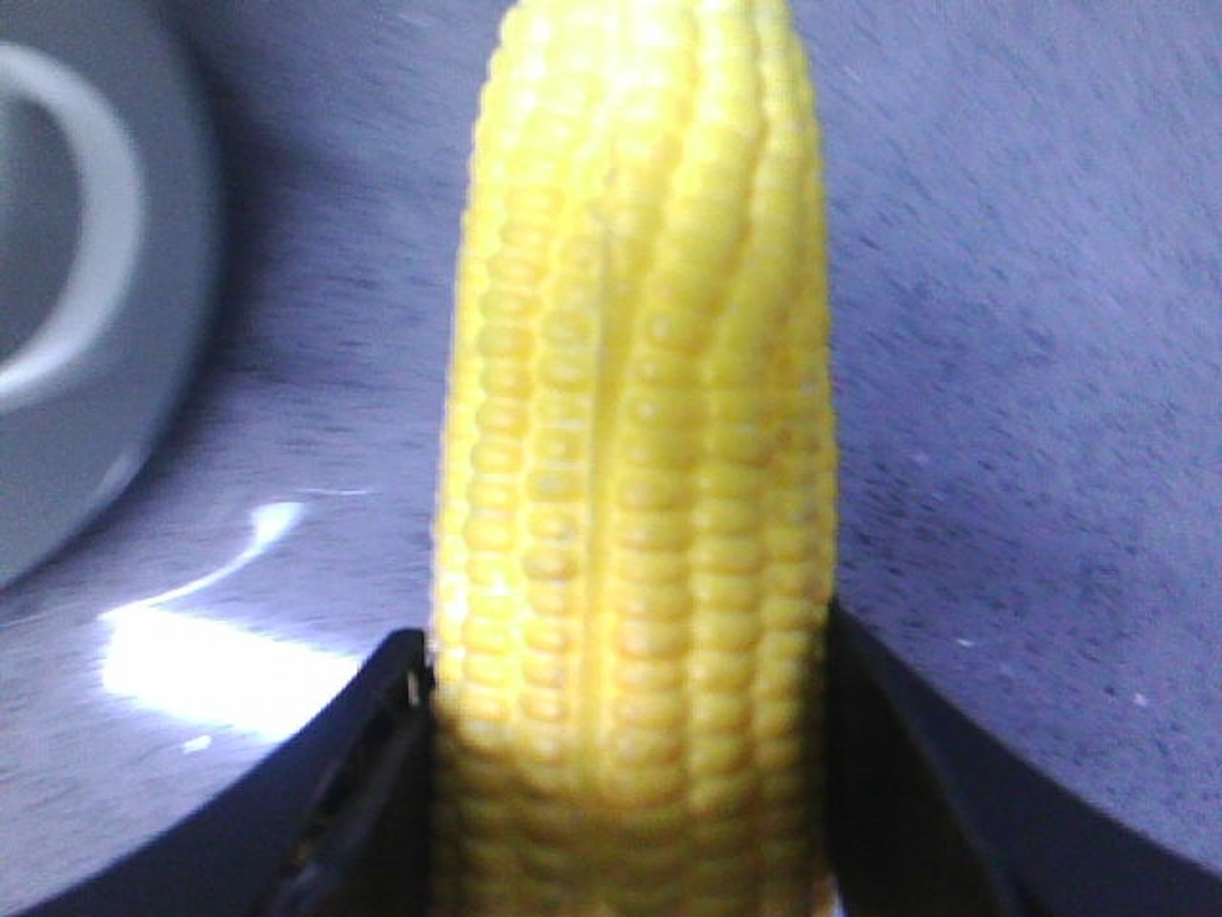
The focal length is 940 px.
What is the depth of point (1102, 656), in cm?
28.4
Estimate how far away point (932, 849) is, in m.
0.071
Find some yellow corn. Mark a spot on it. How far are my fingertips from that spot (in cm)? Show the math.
Where the fingertips would meet: at (629, 694), depth ~ 11.7 cm
Yellow corn: at (638, 507), depth ~ 8.8 cm
Forward = object depth - fingertip depth = 8.8 - 11.7 = -2.9 cm
Right of the fingertips ~ 0.0 cm
Down from the fingertips ~ -2.5 cm
Straight-line distance = sqrt(forward**2 + right**2 + down**2) = sqrt((-2.9)**2 + 0.0**2 + (-2.5)**2) = 3.8 cm
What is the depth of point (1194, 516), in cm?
28.8
